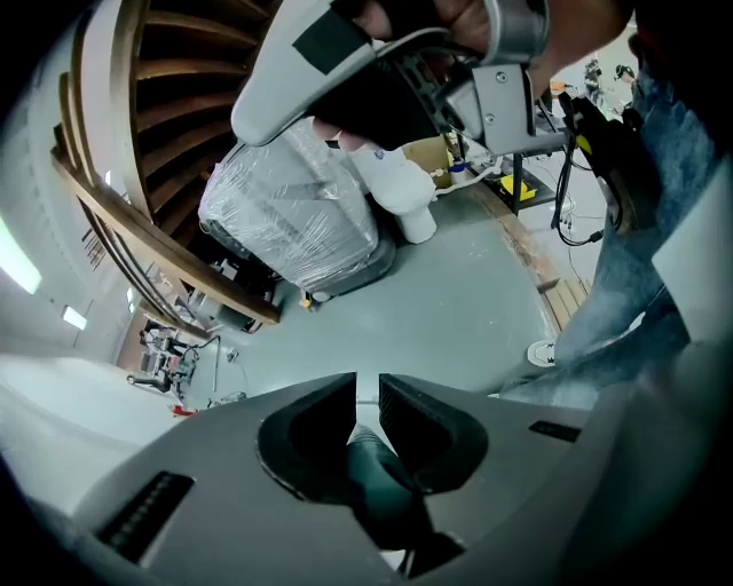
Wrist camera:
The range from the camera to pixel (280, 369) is 4.7 feet.
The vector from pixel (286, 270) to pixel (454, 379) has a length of 4.3 feet.
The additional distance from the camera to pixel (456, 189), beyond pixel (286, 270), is 0.9 feet.
